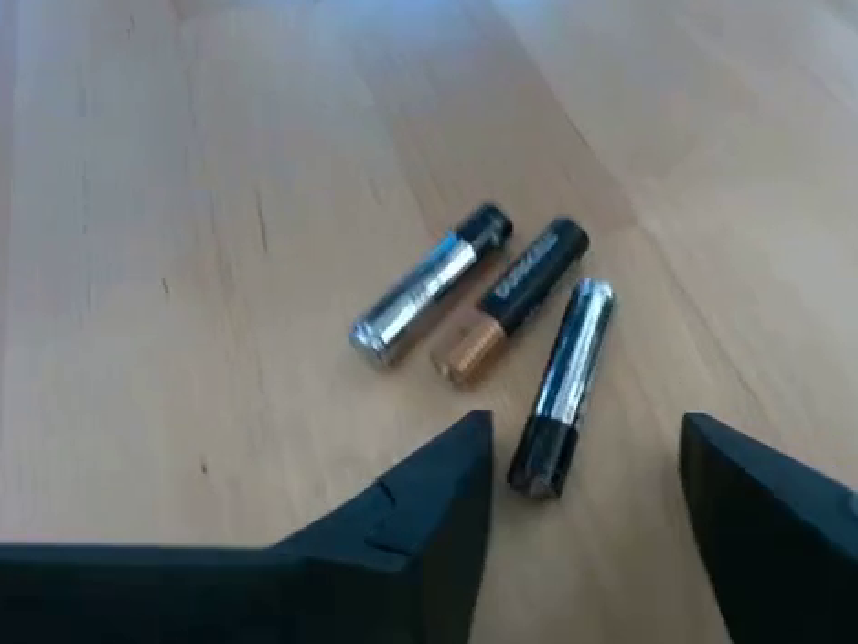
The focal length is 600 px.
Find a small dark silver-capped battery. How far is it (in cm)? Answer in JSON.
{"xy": [536, 476], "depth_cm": 10.2}
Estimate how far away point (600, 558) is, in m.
0.100
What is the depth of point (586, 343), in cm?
11.3
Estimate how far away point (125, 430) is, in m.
0.115
